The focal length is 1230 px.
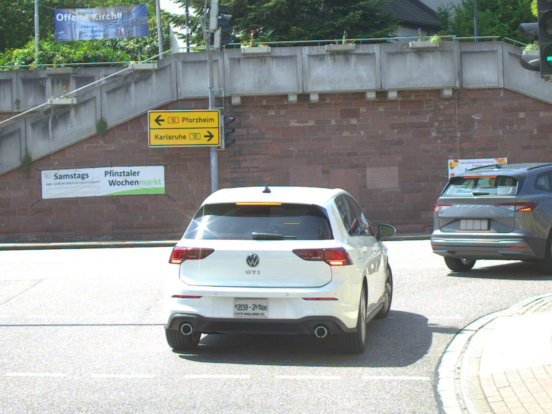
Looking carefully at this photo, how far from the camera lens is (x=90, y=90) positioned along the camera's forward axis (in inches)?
1483

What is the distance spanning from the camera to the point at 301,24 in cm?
4032

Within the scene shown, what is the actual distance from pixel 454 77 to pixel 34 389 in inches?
1051

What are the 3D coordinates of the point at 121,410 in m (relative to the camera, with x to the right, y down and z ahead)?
(-1.06, 1.38, 8.40)

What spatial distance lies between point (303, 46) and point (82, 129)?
6.66 meters

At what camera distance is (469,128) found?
115 feet

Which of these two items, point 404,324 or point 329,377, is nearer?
point 329,377

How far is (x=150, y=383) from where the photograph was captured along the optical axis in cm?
931

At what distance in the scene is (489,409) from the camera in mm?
8245

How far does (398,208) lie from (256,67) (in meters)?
5.66

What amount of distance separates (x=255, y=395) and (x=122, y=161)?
2662 cm

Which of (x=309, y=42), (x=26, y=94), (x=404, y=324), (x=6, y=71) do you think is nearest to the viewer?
(x=404, y=324)

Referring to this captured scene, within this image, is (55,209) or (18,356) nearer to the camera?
(18,356)

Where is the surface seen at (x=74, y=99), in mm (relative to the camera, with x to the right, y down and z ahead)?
(-6162, -3276, 37597)

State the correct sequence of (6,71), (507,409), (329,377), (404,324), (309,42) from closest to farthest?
(507,409), (329,377), (404,324), (309,42), (6,71)

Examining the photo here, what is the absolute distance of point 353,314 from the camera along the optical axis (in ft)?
33.2

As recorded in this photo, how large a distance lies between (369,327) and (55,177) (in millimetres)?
25642

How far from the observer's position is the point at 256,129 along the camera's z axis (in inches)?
1382

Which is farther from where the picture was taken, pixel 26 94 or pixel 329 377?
pixel 26 94

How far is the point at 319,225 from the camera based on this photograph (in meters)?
10.1

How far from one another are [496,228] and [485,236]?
0.20 meters

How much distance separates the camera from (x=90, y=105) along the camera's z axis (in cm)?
3492

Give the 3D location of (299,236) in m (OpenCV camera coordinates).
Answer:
(0.19, 0.24, 10.00)
